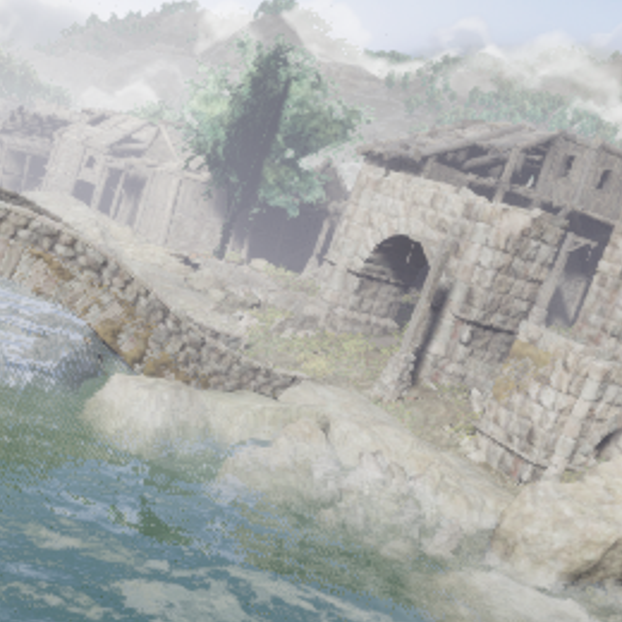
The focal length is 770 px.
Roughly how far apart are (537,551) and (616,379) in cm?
639

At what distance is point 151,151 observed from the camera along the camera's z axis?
184 ft

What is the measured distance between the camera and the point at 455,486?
18237 millimetres

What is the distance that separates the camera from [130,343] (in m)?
19.7

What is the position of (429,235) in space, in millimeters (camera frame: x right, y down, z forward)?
(3836, -2436, 26586)

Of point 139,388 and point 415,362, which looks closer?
point 139,388

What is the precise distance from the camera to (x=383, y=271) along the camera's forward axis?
29.5 metres

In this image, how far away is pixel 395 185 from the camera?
1118 inches

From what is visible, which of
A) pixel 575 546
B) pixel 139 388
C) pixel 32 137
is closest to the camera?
pixel 575 546

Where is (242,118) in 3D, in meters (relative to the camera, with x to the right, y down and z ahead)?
(-3.91, -10.36, 42.44)

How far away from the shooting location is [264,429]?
19784 millimetres

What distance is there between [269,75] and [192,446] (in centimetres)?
2931

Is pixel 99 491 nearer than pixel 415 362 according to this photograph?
Yes

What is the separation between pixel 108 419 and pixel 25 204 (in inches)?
266

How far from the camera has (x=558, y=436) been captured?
19585mm

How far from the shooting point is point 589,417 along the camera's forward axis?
19.9 metres

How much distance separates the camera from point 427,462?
65.4ft

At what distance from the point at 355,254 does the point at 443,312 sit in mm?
5302

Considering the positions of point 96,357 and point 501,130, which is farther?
point 501,130

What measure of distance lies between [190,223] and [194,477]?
3632cm

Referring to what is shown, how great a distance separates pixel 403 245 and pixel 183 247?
26190 mm

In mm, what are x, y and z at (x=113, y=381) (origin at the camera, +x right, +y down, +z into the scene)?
(-5198, 1871, 19453)

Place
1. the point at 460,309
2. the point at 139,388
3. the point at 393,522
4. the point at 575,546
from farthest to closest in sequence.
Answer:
the point at 460,309 > the point at 139,388 > the point at 393,522 > the point at 575,546
